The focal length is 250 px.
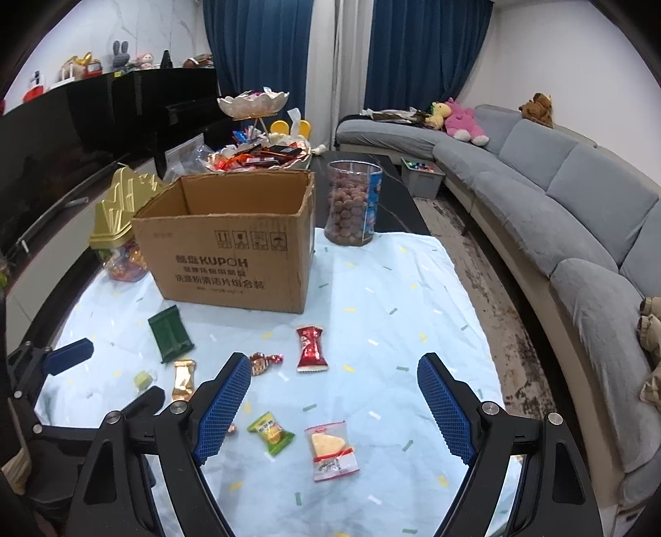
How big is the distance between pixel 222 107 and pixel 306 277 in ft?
1.799

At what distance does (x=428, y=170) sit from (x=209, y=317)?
5.792 feet

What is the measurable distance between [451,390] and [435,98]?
2909 mm

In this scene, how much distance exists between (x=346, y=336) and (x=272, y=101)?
587 millimetres

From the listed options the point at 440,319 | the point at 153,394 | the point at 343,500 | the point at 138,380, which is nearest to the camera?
the point at 153,394

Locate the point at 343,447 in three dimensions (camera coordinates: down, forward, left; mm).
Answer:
(158, 212, -9)

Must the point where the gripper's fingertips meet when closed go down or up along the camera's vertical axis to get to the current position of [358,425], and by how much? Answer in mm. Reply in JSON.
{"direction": "down", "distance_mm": 110}

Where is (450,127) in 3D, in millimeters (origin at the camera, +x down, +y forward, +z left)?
(-1443, 1835, -1068)

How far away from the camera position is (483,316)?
0.887 m

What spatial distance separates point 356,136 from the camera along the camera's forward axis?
1.673m

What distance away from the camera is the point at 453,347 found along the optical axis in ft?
1.009

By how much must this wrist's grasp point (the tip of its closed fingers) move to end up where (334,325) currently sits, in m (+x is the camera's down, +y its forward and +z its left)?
(0.017, 0.204, 0.001)

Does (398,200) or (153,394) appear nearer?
(153,394)

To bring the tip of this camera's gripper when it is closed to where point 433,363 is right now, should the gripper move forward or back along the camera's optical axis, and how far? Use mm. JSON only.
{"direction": "back", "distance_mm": 27}

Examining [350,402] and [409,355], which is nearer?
[350,402]

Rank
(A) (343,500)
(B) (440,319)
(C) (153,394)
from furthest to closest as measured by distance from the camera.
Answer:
(B) (440,319), (A) (343,500), (C) (153,394)

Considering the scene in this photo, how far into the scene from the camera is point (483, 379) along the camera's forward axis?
0.885 ft

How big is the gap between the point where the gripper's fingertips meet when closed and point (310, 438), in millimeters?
153

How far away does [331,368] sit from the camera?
0.286 m

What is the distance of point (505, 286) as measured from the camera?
3.341 feet

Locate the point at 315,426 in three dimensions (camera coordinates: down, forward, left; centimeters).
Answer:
(14.6, 23.1, 2.0)

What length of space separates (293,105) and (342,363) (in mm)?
2570

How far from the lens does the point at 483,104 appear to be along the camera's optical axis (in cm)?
193.1

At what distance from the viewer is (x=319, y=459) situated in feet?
0.657

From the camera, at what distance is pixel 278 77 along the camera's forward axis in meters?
1.820

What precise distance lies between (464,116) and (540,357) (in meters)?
2.125
